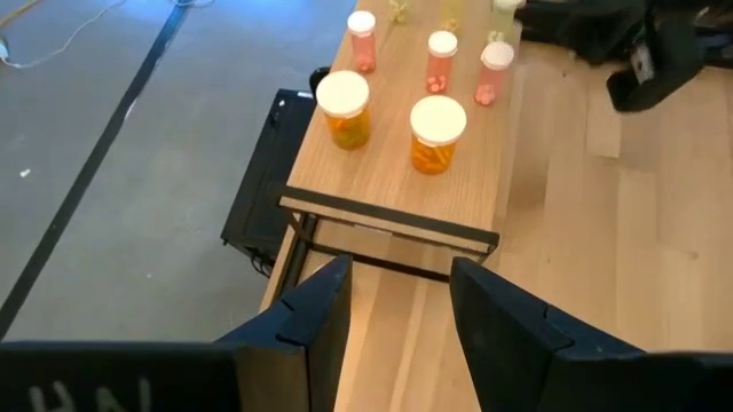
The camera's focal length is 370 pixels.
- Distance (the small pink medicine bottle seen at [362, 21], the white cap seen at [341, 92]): 0.094 m
